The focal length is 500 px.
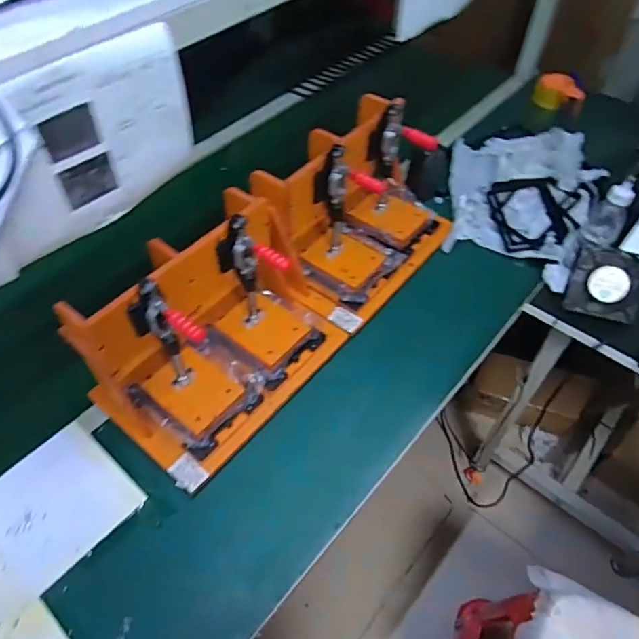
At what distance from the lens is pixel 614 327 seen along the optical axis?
0.95m

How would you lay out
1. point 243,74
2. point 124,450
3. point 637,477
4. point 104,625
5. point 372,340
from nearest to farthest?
point 104,625 → point 124,450 → point 372,340 → point 637,477 → point 243,74

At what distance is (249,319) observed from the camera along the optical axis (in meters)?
0.87

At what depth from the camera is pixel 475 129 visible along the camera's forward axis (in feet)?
4.41

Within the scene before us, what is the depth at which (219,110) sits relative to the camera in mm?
1761

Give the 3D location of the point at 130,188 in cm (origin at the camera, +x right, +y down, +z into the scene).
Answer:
(-25.2, -17.4, 67.1)

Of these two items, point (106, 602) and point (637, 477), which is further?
point (637, 477)

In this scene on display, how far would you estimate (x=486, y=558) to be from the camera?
144.4cm

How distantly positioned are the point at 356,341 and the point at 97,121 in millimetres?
538

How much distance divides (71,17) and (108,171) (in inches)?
6.59

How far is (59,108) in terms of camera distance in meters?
0.55

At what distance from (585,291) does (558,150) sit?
1.106ft

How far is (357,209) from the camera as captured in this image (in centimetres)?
106.5

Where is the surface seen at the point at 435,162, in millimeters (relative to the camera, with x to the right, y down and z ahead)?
(250, -337, 1113)

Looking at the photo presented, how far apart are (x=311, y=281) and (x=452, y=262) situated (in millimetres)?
313

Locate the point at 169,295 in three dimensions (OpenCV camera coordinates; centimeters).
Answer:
(-21.7, -3.4, 72.1)

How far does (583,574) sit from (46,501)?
140.2 cm

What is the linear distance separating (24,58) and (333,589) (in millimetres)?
1328

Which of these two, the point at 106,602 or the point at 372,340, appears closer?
the point at 106,602

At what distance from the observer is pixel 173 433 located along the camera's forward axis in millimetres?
770

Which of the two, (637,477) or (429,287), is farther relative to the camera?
(637,477)

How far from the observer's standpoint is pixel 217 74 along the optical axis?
5.497 feet

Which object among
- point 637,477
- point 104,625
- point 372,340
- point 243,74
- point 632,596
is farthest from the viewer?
point 243,74
